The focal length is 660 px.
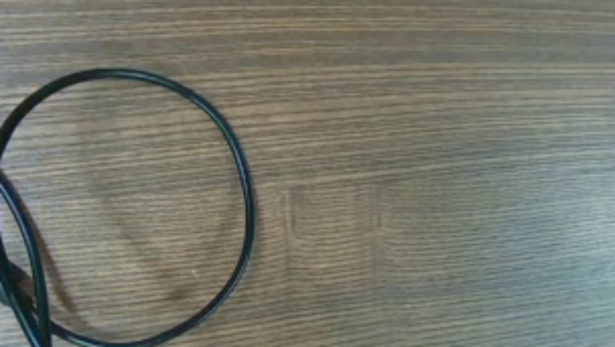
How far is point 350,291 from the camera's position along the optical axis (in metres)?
0.266

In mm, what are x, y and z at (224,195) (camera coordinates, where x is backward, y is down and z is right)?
(-255, 9, -31)

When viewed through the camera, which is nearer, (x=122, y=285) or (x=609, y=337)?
(x=122, y=285)

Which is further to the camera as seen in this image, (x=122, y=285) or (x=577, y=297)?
(x=577, y=297)

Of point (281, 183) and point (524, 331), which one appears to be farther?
point (524, 331)

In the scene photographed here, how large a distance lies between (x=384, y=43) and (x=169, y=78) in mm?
88

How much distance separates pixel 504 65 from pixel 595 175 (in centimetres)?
6.9

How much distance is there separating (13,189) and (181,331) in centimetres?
7.6

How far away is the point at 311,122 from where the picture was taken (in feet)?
0.871

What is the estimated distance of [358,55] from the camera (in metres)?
0.271

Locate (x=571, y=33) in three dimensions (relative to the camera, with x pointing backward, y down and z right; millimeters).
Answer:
(-298, -66, 124)

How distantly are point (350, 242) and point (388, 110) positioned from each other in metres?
0.057

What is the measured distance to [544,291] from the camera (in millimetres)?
288

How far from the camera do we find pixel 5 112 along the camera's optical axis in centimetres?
23.9

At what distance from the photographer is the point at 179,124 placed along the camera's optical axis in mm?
253

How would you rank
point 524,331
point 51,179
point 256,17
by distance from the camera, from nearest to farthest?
point 51,179 → point 256,17 → point 524,331

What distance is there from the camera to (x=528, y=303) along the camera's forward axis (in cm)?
28.6

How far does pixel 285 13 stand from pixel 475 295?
14.3cm

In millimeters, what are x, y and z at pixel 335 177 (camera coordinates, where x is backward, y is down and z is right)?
(-267, 2, 12)

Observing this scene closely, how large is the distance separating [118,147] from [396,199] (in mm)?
110

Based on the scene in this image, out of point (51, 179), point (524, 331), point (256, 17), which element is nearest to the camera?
point (51, 179)

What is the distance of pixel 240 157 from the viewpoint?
0.256 metres

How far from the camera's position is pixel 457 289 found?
0.911 feet
